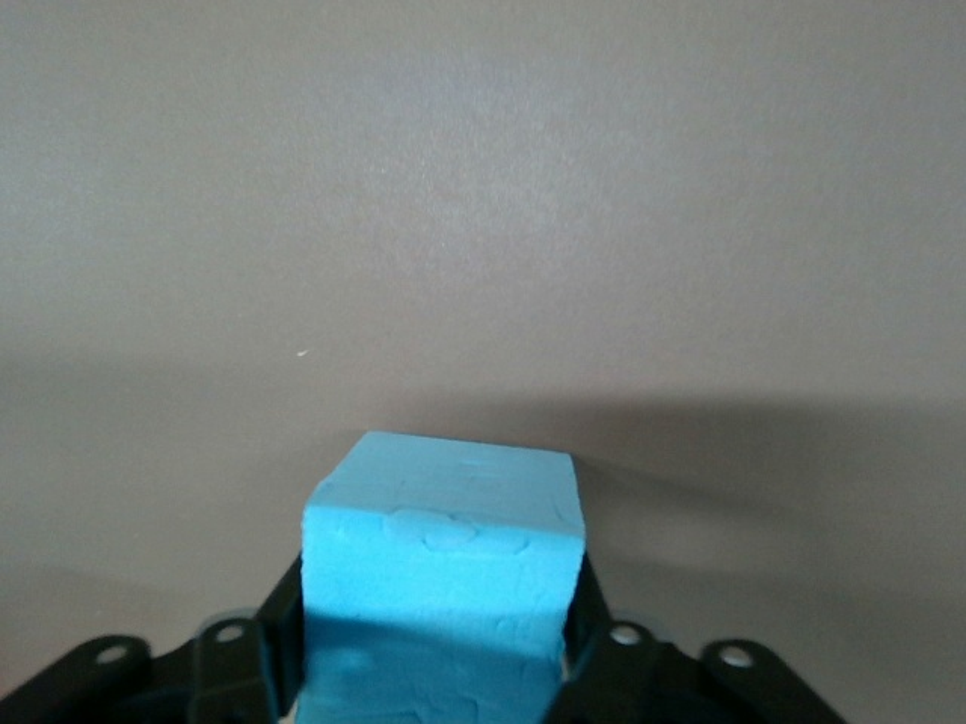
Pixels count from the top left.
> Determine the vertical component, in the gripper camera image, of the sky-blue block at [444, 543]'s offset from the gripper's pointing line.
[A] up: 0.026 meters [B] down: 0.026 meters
[A]
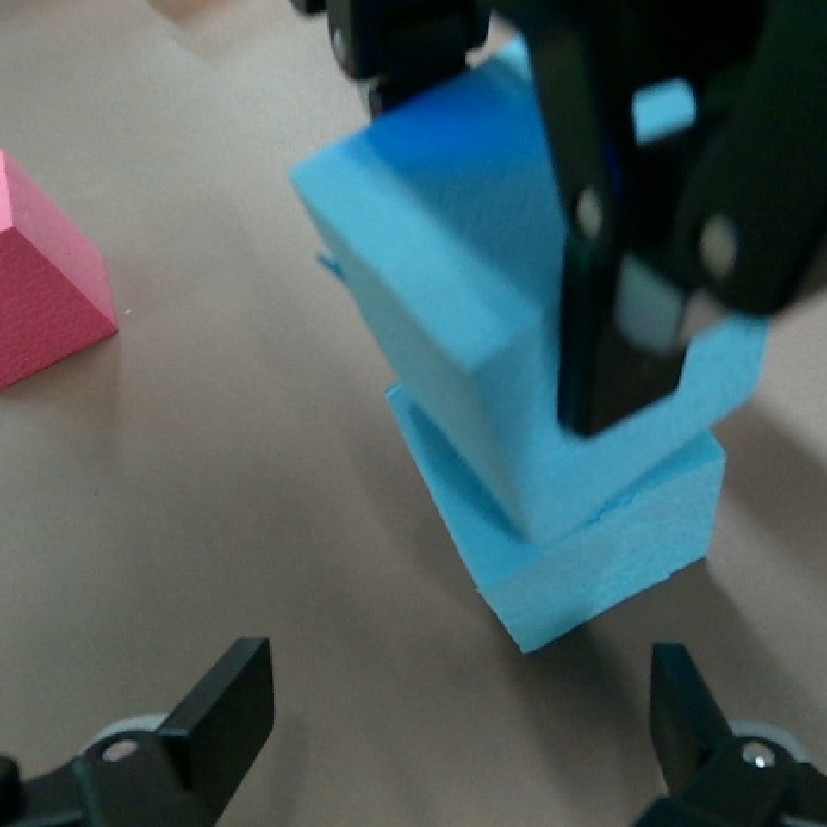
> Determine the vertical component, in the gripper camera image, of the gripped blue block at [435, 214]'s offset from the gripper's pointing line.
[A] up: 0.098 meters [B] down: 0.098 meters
[A]
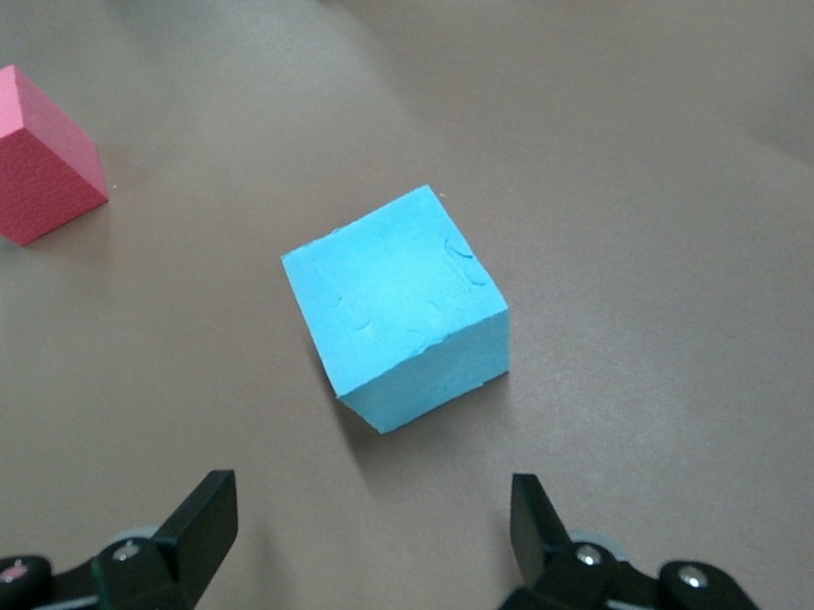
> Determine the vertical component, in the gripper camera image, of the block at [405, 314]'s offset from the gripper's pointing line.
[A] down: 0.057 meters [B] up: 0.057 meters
[B]
